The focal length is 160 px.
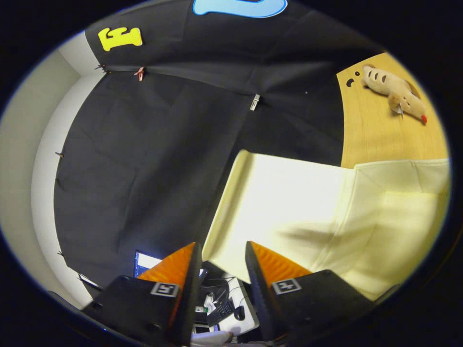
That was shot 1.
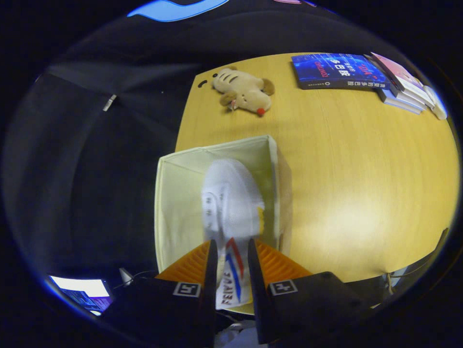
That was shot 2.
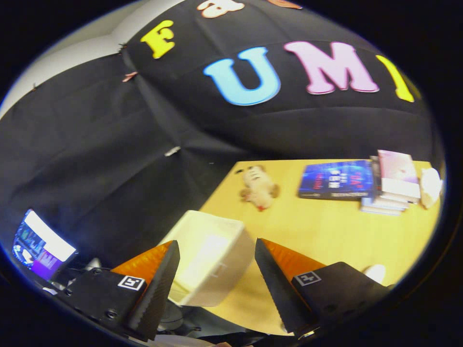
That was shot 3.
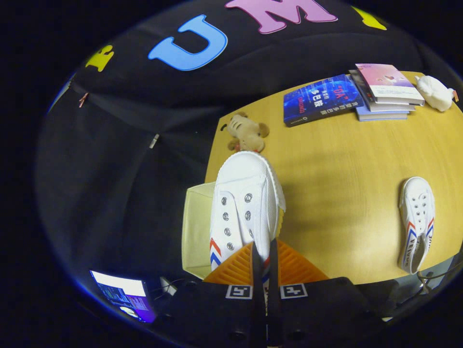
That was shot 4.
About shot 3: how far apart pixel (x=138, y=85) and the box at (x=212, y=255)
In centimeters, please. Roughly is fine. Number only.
132
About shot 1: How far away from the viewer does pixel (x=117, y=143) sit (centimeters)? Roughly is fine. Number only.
70
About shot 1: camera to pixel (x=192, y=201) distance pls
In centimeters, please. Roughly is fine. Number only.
73
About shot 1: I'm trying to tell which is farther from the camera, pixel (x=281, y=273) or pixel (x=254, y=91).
pixel (x=254, y=91)
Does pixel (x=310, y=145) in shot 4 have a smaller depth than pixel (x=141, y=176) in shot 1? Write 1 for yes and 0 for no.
1
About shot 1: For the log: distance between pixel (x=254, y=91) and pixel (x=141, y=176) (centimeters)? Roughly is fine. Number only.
80
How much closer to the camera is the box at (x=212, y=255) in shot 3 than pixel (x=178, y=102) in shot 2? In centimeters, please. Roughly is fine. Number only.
38
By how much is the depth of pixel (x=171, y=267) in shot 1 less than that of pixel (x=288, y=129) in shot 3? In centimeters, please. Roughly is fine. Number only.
64
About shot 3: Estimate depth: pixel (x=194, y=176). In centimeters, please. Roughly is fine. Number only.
113
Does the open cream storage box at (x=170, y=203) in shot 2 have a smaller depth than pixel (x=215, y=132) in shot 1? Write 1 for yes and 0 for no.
1
